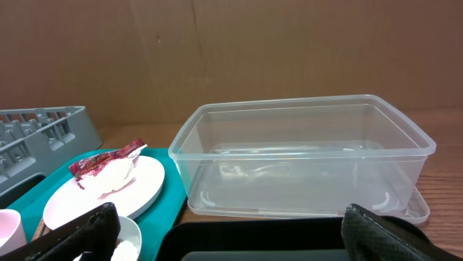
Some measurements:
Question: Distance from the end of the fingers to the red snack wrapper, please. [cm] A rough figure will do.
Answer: 42

